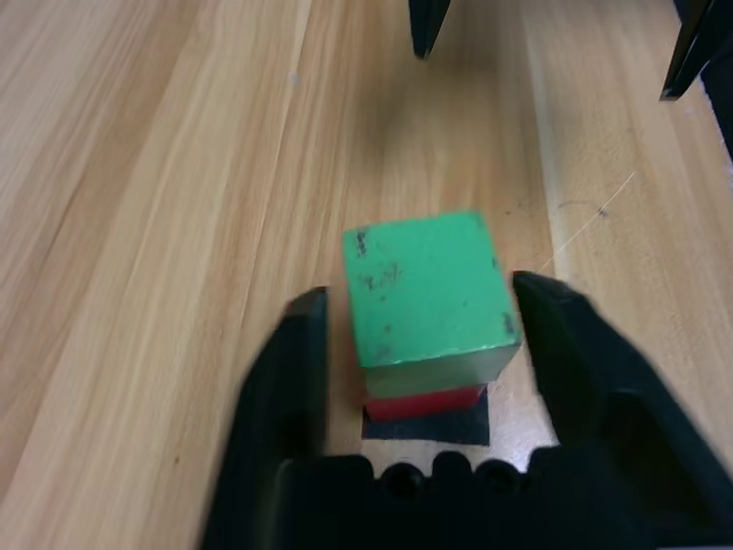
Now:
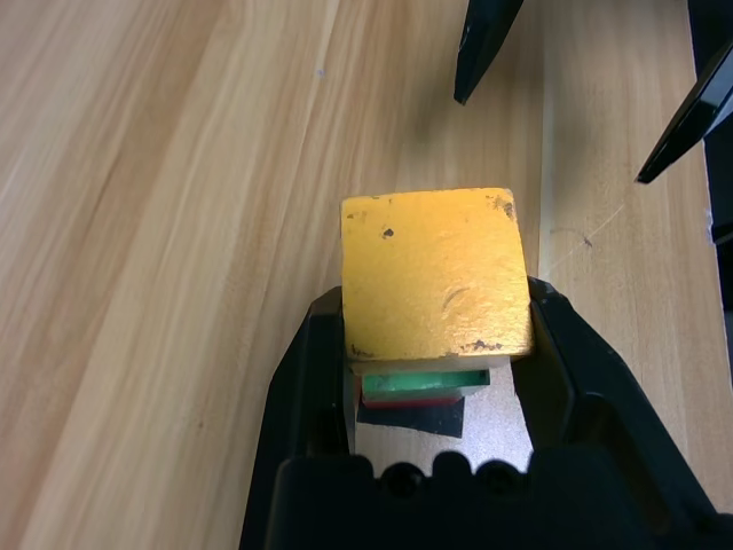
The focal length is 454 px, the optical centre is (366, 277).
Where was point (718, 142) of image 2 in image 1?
[726, 99]
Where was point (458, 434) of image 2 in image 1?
[486, 442]
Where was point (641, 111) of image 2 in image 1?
[636, 79]
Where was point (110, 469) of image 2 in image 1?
[66, 526]
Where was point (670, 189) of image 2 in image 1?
[683, 150]
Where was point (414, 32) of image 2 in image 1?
[387, 31]
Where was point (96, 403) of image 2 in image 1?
[52, 447]
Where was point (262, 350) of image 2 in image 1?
[246, 366]
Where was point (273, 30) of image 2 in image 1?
[242, 44]
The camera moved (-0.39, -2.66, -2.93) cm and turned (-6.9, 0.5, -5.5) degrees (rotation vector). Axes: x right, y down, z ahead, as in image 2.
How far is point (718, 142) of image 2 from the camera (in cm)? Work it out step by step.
Same point in image 1: (726, 99)
Lens distortion: small
Without the rotation = (726, 99) rotated by (6.9, -0.5, 5.5) degrees = (757, 72)
Disparity in y = 72 - 142 = -70 px
Pixels from centre = 72 - 277 = -205 px
Depth = (focal length * move down - pixels from centre * move ahead) / disparity = (454 * (-2.66) - (-205) * (-2.93)) / (-70) = (-1207.64 - 600.65) / (-70) = -1808.29 / (-70) = 25.8 cm
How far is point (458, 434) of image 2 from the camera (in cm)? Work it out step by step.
Same point in image 1: (486, 442)
Lens distortion: small
Without the rotation = (486, 442) rotated by (6.9, -0.5, 5.5) degrees = (464, 392)
Disparity in y = 392 - 434 = -42 px
Pixels from centre = 392 - 277 = 115 px
Depth = (focal length * move down - pixels from centre * move ahead) / disparity = (454 * (-2.66) - 115 * (-2.93)) / (-42) = (-1207.64 - (-336.95)) / (-42) = -870.69 / (-42) = 20.7 cm
